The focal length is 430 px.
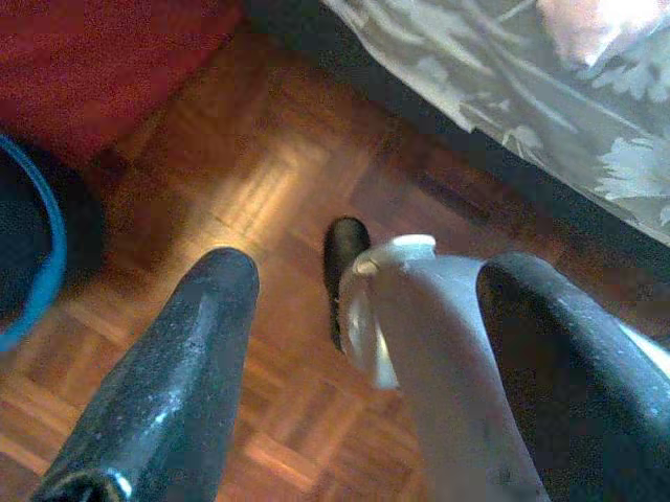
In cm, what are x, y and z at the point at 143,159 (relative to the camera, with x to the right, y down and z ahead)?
(-29.3, -14.1, 64.6)

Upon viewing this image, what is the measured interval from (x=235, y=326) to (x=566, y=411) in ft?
0.191

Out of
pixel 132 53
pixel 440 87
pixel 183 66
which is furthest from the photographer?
pixel 183 66

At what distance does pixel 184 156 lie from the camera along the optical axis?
64.7cm

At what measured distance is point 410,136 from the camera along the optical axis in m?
0.637

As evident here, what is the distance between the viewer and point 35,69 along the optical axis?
1.381ft

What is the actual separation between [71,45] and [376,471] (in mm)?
701

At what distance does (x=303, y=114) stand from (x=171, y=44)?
204 millimetres

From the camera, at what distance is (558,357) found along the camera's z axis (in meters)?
0.069

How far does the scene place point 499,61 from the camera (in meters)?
0.313

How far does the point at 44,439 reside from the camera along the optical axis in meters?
0.684

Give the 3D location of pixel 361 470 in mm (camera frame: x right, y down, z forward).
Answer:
(44, 353, 674)

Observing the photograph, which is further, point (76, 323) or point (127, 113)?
point (76, 323)

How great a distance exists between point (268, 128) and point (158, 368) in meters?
0.623

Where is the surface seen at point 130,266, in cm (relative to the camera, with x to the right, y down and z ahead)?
(-32.1, 2.4, 66.1)

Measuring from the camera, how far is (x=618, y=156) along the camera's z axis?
0.340 m

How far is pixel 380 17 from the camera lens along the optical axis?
1.139 feet

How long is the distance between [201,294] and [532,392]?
63 mm

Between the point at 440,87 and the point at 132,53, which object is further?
the point at 132,53

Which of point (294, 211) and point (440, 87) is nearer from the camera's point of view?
point (440, 87)

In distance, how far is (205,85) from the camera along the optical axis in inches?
25.04

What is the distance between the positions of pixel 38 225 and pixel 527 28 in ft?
1.566

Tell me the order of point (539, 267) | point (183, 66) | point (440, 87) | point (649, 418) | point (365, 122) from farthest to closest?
1. point (365, 122)
2. point (183, 66)
3. point (440, 87)
4. point (539, 267)
5. point (649, 418)
